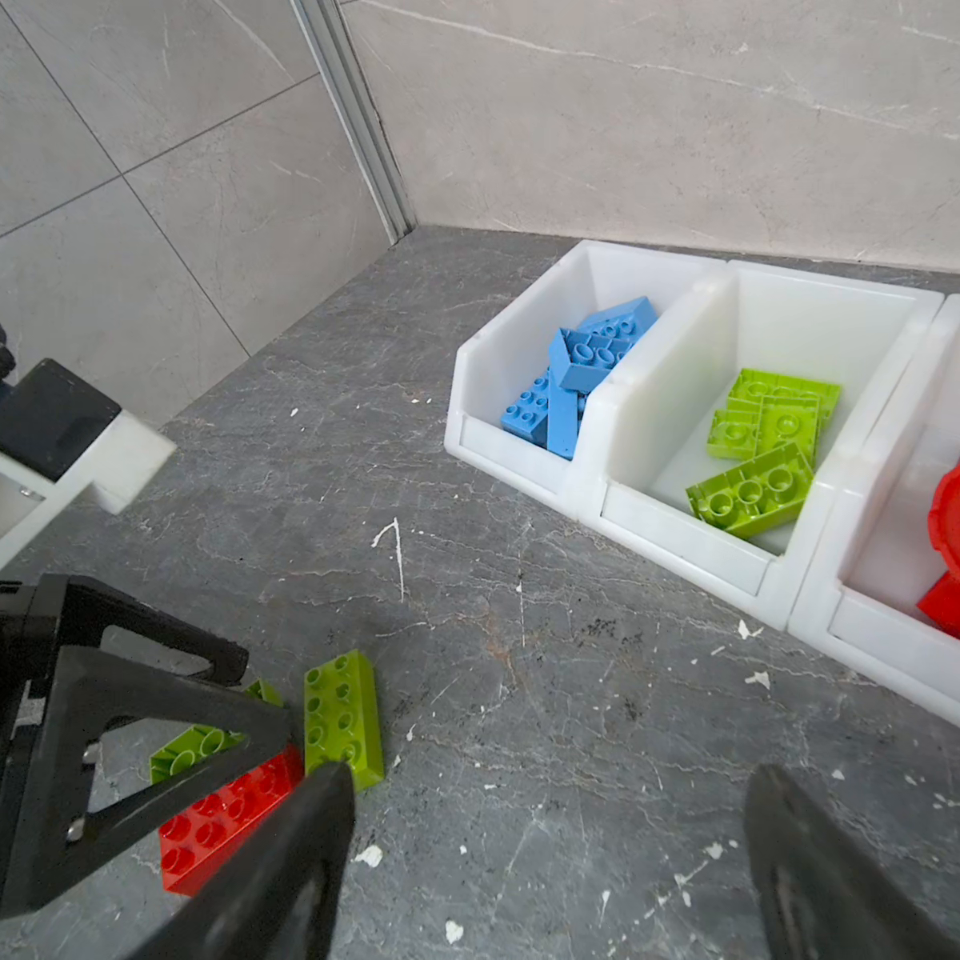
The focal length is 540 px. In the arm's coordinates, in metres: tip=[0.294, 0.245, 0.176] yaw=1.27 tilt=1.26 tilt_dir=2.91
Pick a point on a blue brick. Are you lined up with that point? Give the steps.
Blue brick: pixel (581, 354)
Where the gripper would land if lowered straight down: (638, 929)
Gap right in the picture ≈ 0.003 m
Gap up in the picture ≈ 0.267 m
Picture right, in the arm's axes = (cos(yaw), sin(yaw)) = (cos(1.27), sin(1.27)) = (0.296, 0.955)
Picture up, in the arm's axes = (-sin(yaw), cos(yaw)) = (-0.955, 0.296)
Move = gap right × picture right + gap up × picture up = 0.003 × (0.296, 0.955) + 0.267 × (-0.955, 0.296) = (-0.254, 0.082) m
Goal = tip + move = (0.294, 0.245) + (-0.254, 0.082) = (0.040, 0.327) m
Distance to move = √((-0.254)² + 0.082²) = 0.267 m
Lined up (within 0.02 m)? 0.267 ≥ 0.02, so no
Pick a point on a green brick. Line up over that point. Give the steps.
Green brick: pixel (341, 685)
Where the gripper would land if lowered straight down: (638, 929)
Gap right in the picture ≈ -0.142 m
Gap up in the picture ≈ 0.098 m
Picture right, in the arm's axes = (cos(yaw), sin(yaw)) = (cos(1.27), sin(1.27)) = (0.296, 0.955)
Picture up, in the arm's axes = (-sin(yaw), cos(yaw)) = (-0.955, 0.296)
Move = gap right × picture right + gap up × picture up = -0.142 × (0.296, 0.955) + 0.098 × (-0.955, 0.296) = (-0.136, -0.107) m
Goal = tip + move = (0.294, 0.245) + (-0.136, -0.107) = (0.158, 0.138) m
Distance to move = √((-0.136)² + (-0.107)²) = 0.173 m
Already lined up (within 0.02 m)? 0.173 ≥ 0.02, so no
